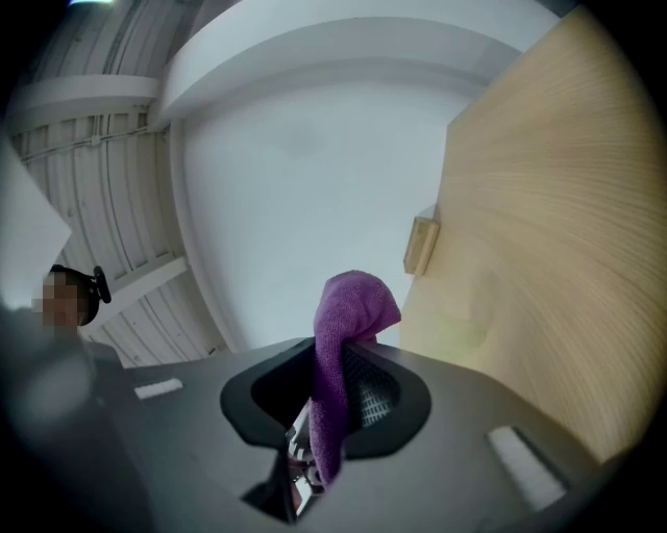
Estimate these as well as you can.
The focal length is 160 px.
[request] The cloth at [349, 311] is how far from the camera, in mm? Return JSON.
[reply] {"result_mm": 100}
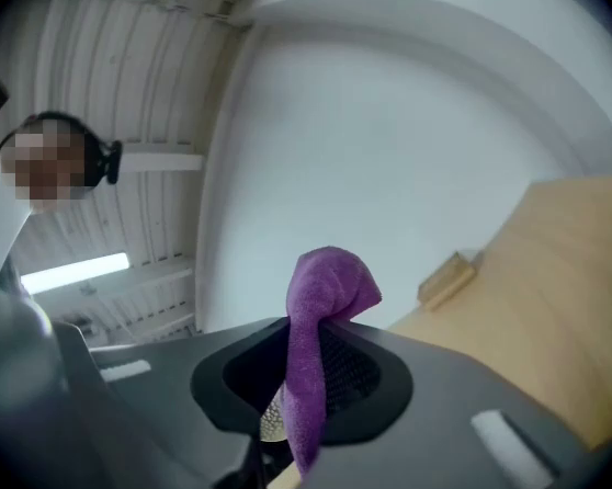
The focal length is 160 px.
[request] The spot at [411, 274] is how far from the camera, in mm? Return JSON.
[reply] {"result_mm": 649}
